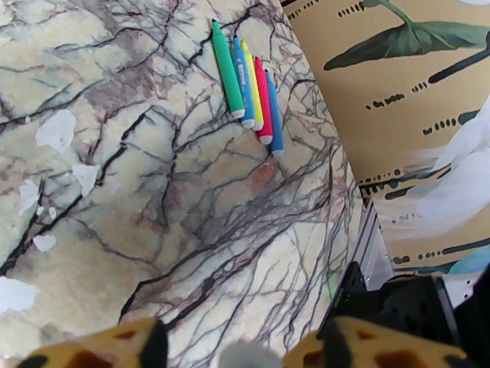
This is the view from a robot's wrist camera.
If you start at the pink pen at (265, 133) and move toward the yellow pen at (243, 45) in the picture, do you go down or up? up
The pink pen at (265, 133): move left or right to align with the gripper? left
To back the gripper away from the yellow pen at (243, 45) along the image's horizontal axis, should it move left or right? left
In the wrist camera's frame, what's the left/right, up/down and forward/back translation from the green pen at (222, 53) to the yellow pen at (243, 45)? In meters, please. 0.024 meters right, then 0.024 meters up, then 0.047 meters forward
